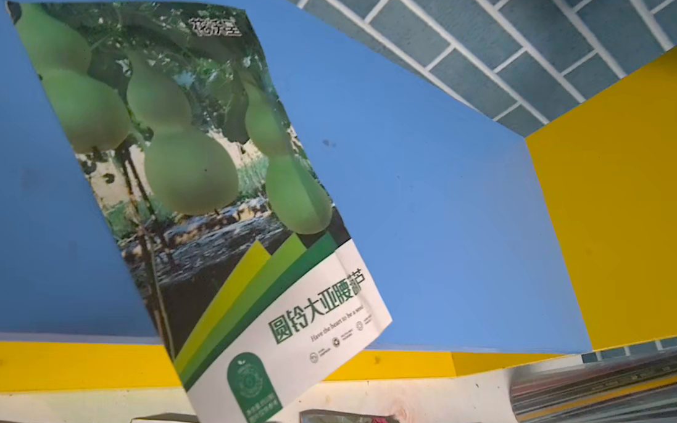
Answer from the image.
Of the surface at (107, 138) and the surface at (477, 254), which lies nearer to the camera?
Should be the surface at (107, 138).
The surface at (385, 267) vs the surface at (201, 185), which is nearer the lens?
Closer: the surface at (201, 185)
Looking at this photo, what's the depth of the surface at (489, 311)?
Somewhere near 283 mm.
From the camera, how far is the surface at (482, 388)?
Roughly 485 mm from the viewpoint.
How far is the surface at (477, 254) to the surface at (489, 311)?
It comes to 38 mm.
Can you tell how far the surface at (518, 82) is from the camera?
Around 521 mm.
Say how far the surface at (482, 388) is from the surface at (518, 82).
approx 332 mm
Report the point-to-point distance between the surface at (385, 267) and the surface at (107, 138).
Looks like 147 mm.
